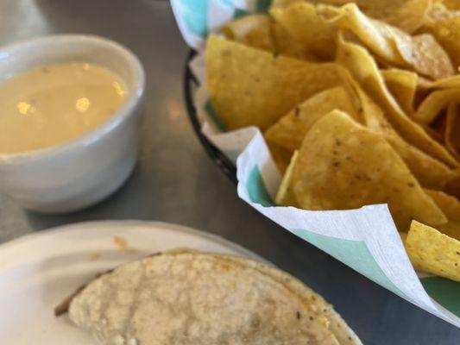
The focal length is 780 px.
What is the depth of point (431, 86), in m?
0.317
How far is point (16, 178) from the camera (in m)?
0.303
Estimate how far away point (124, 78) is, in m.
0.335
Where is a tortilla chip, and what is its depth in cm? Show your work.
Position in the image: (356, 172)
Endpoints: (301, 147), (446, 219)
Size in the image = √((446 − 301)² + (219 − 147)²) = 162 px
True size ≈ 6.3 cm
Depth = focal length × true size / size in the image = 780 × 6.3 / 162 = 30.3 cm
